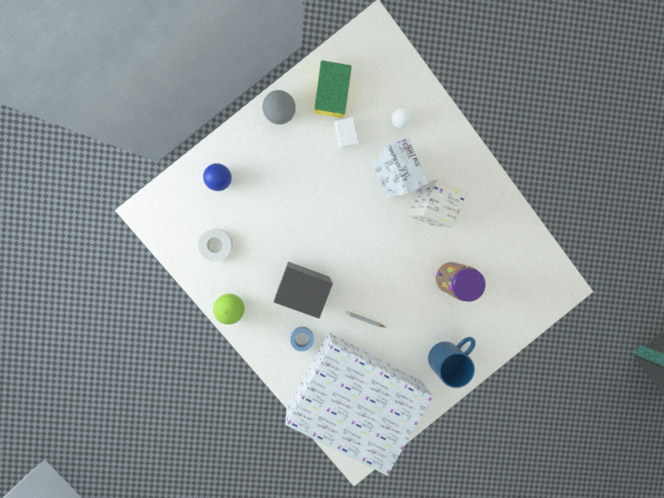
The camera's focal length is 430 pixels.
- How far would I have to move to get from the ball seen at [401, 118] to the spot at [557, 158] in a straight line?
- distance from the ball seen at [401, 118] to the spot at [557, 158] is roughly 121 centimetres
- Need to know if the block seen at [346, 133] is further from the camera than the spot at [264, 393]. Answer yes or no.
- no
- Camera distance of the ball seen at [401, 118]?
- The ball seen at [401, 118] has a depth from the camera of 88 centimetres.
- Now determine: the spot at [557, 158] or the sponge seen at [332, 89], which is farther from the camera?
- Comparing the spot at [557, 158] with the sponge seen at [332, 89], the object at greater depth is the spot at [557, 158].
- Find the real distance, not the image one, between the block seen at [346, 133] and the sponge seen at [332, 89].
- The 3D distance between the block seen at [346, 133] and the sponge seen at [332, 89] comes to 9 centimetres.
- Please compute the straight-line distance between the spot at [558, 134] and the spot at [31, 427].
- In the real scene, the spot at [558, 134] and the spot at [31, 427] are separated by 244 centimetres, point to point.
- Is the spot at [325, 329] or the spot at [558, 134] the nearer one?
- Of the spot at [325, 329] and the spot at [558, 134], the camera is closer to the spot at [325, 329].
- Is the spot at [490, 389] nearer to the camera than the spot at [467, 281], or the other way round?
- Of the spot at [467, 281] and the spot at [490, 389], the lower depth value goes to the spot at [467, 281].
